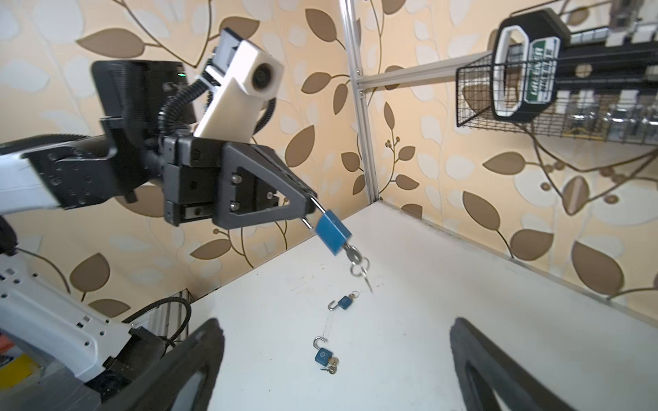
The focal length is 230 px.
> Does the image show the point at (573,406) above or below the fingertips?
The point at (573,406) appears below the fingertips in the image.
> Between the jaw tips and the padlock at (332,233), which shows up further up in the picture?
In the picture, the padlock at (332,233) appears further up.
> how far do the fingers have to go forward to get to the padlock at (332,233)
Along where the gripper points, the separation between its tips and the padlock at (332,233) is 2.9 inches.
